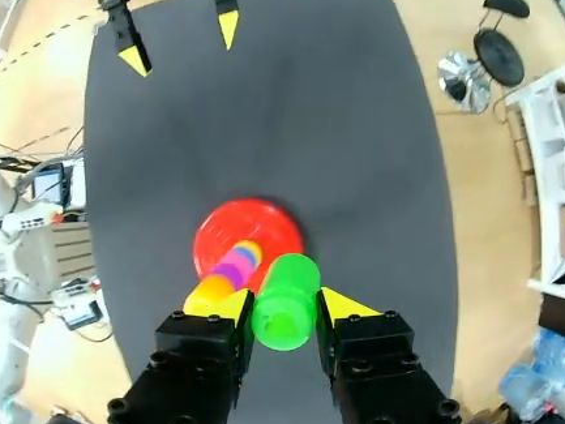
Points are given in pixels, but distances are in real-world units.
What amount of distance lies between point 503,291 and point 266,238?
1509 millimetres

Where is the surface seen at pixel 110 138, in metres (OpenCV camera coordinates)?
(-0.330, -0.132, 0.439)

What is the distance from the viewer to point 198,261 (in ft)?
1.365

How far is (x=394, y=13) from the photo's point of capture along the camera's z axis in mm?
428

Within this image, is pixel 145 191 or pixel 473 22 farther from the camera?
pixel 473 22

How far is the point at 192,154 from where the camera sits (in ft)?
1.430

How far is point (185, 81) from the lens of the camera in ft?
1.425

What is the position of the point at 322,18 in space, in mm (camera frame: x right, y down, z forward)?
(74, -368, 429)

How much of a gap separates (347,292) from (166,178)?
0.359 m

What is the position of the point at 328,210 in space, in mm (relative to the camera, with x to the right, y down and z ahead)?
(72, -2, 434)

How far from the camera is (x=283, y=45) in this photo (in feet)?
1.413

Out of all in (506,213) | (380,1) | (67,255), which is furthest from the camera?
(506,213)

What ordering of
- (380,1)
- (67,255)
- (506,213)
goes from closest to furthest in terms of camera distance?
(380,1)
(67,255)
(506,213)

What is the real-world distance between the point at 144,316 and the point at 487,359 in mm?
1790

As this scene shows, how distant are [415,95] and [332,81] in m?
0.158

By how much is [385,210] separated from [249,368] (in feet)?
1.204

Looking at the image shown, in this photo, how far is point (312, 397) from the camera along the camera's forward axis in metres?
0.441

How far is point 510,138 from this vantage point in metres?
1.123

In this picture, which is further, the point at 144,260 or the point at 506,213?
the point at 506,213

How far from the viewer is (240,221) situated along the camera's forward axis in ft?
1.358

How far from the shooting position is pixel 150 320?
0.443 meters

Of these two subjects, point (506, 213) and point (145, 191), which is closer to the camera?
point (145, 191)

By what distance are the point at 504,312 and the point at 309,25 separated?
171.1 cm
